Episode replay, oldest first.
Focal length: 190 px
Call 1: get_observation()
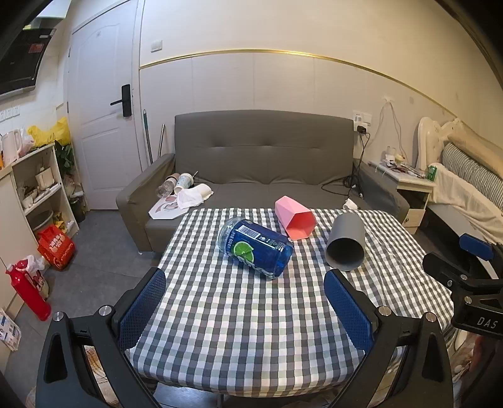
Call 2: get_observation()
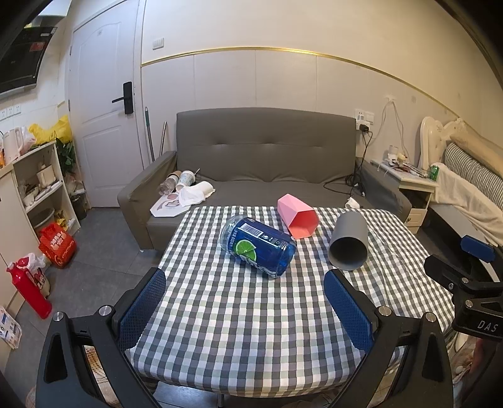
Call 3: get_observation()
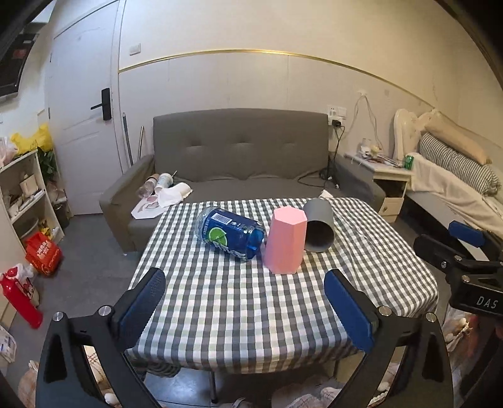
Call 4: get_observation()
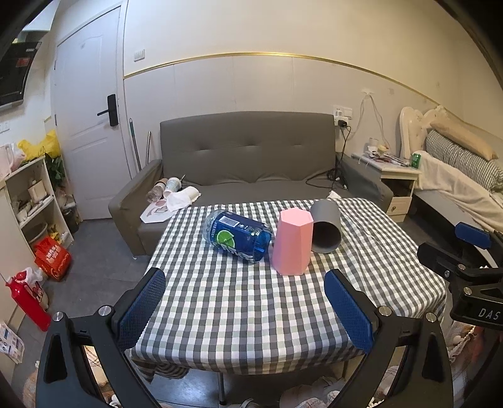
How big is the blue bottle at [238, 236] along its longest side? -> 4.7 in
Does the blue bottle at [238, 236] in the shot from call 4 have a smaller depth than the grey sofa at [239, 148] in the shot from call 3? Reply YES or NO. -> YES
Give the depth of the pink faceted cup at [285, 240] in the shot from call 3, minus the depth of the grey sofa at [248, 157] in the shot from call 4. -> -35.3 in
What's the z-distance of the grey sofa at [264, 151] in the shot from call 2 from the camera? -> 43.6 in
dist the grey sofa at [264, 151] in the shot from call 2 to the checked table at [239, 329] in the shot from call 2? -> 41.1 in
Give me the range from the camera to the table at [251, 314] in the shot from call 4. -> 9.5 in
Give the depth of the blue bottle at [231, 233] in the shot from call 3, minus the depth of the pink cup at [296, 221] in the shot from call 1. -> -3.3 in
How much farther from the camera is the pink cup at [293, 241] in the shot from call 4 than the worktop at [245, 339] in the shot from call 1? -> 2.6 in
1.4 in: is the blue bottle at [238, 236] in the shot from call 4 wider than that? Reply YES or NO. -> YES
